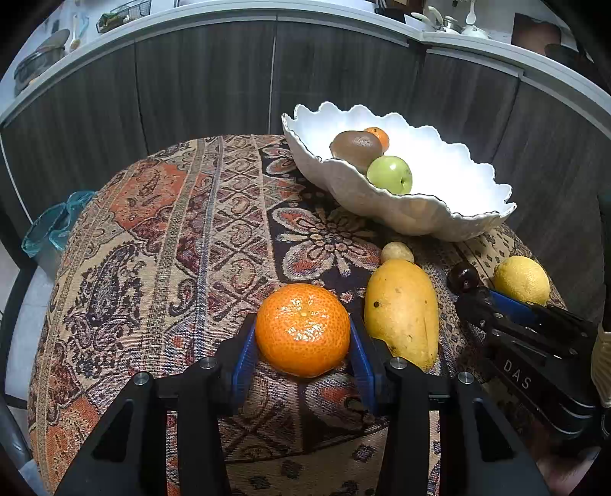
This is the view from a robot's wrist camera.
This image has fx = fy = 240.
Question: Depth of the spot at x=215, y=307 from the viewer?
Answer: Around 0.139m.

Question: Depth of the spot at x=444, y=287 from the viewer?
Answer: Around 0.172m.

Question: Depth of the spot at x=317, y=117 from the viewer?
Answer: Around 0.283m.

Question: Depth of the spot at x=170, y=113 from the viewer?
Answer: Around 0.505m.

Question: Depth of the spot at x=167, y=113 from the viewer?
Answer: Around 0.502m.

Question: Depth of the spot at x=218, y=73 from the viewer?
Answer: Around 0.456m.

